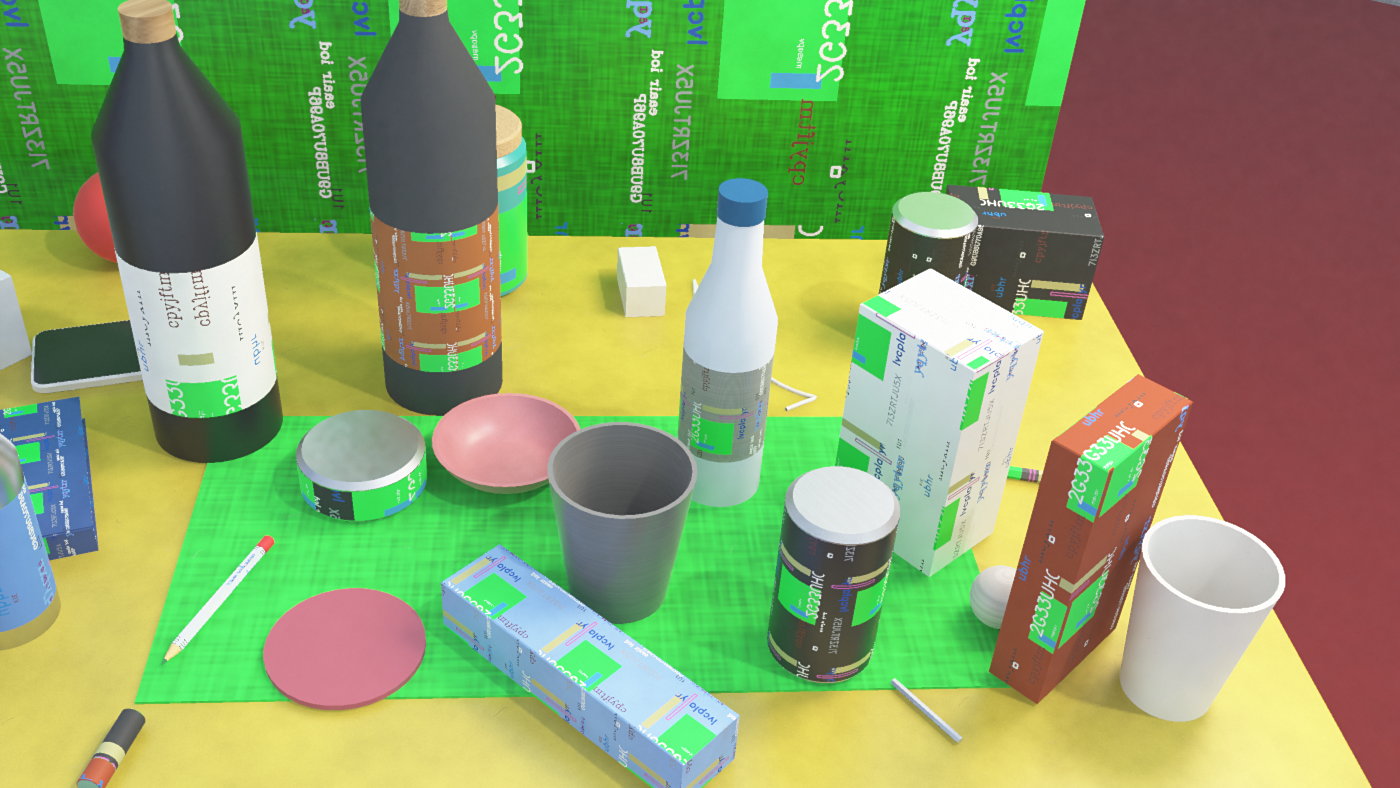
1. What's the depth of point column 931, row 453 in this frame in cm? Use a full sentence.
The distance between the lens and point column 931, row 453 is 89.0 cm.
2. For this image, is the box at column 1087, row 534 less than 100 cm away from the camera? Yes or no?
yes
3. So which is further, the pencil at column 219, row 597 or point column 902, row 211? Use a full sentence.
Given the pencil at column 219, row 597 and point column 902, row 211, the farther one from the lens is point column 902, row 211.
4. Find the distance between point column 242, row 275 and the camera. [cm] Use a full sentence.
The distance between the lens and point column 242, row 275 is 92.1 cm.
